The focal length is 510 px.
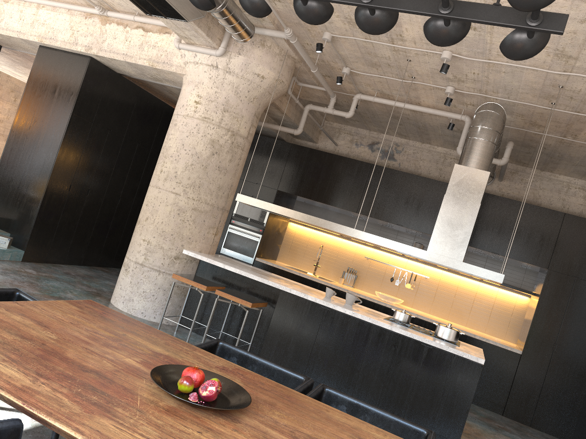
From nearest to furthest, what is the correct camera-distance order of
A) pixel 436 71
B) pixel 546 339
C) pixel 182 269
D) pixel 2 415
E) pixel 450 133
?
pixel 2 415, pixel 436 71, pixel 182 269, pixel 546 339, pixel 450 133

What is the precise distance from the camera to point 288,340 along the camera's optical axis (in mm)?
5471

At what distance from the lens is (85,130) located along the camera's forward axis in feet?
24.2

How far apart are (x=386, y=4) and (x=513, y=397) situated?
6.71 meters

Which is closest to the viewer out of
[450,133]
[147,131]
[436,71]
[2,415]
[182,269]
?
[2,415]

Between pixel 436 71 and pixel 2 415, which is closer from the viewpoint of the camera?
pixel 2 415

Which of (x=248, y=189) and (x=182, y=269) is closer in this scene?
(x=182, y=269)

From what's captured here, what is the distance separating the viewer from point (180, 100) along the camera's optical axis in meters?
6.40

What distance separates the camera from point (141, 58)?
664cm

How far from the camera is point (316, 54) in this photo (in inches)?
254

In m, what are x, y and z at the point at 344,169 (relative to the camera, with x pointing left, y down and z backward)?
(-0.85, -0.83, -8.41)

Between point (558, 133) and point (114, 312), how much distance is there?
587cm

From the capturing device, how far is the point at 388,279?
8.93m

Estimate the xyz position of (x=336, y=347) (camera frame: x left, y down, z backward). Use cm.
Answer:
(-45, 133, -530)

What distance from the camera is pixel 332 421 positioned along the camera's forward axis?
2.33m

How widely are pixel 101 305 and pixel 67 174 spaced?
489cm

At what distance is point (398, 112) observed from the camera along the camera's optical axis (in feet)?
25.4

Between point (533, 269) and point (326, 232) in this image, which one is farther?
point (326, 232)

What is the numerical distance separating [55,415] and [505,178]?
27.2ft

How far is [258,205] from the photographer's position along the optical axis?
6.04 m

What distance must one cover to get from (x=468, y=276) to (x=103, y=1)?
271 inches

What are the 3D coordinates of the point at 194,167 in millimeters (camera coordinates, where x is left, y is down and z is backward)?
(1192, -629, -6163)

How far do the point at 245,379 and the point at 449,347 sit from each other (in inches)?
118
